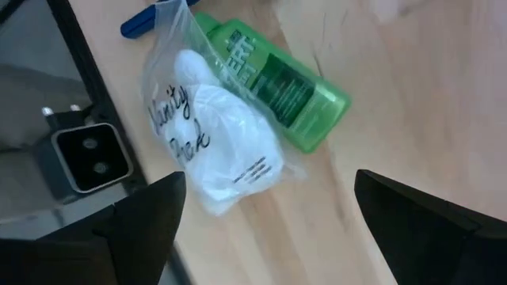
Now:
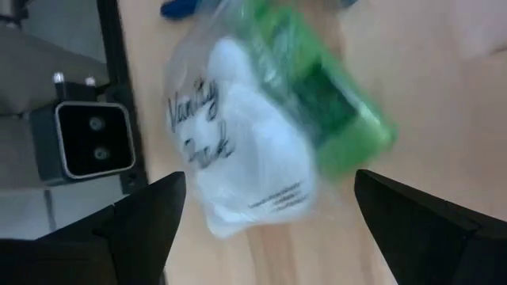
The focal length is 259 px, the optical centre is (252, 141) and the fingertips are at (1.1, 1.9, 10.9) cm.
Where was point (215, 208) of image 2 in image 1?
[206, 192]
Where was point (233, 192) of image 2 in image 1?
[217, 175]
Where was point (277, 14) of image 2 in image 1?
[229, 28]
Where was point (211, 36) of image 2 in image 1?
[171, 49]
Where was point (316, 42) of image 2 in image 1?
[263, 39]
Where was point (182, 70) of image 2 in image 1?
[154, 80]
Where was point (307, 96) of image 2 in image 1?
[268, 85]
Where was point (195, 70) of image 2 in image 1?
[165, 79]
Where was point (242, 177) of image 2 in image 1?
[221, 161]
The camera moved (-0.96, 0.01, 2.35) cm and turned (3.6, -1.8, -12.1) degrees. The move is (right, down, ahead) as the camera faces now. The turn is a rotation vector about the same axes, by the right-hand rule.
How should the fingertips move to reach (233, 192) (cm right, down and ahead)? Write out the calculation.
Match in image 1: (217, 175)
Lens distortion: small
Corrected for the turn = (217, 175) rotated by (-3.6, 1.8, 12.1) degrees = (217, 184)
Disparity in x = 217 - 233 = -16 px
Pixels from centre = 217 - 252 = -35 px
Depth = (focal length * move right - pixels from centre * move ahead) / disparity = (259 * (-0.96) - (-35) * 2.35) / (-16) = (-248.64 - (-82.25)) / (-16) = -166.39 / (-16) = 10.4 cm
Right of the camera = (x - centre x) * depth / focal length = (233 - 252) * 10.4 / 259 = -0.8 cm
Down from the camera = (y - centre y) * depth / focal length = (192 - 141) * 10.4 / 259 = 2.0 cm
Offset = (right, down, depth) - fingertips = (-0.8, 2.0, 10.4) - (1.1, 1.9, 10.9) = (-1.9, 0.1, -0.5) cm
Would closing now pinch that exact spot? yes
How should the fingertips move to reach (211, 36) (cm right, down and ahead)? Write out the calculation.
Match in image 1: (171, 49)
Lens distortion: small
Corrected for the turn = (171, 49) rotated by (-3.6, 1.8, 12.1) degrees = (200, 54)
Disparity in y = 54 - 36 = 18 px
Pixels from centre = 54 - 141 = -87 px
Depth = (focal length * move down - pixels from centre * move ahead) / disparity = (259 * 0.01 - (-87) * 2.35) / 18 = (2.59 - (-204.45)) / 18 = 207.04 / 18 = 11.5 cm
Right of the camera = (x - centre x) * depth / focal length = (211 - 252) * 11.5 / 259 = -1.8 cm
Down from the camera = (y - centre y) * depth / focal length = (36 - 141) * 11.5 / 259 = -4.7 cm
Offset = (right, down, depth) - fingertips = (-1.8, -4.7, 11.5) - (1.1, 1.9, 10.9) = (-2.9, -6.6, 0.6) cm
Would closing now pinch that exact spot? no
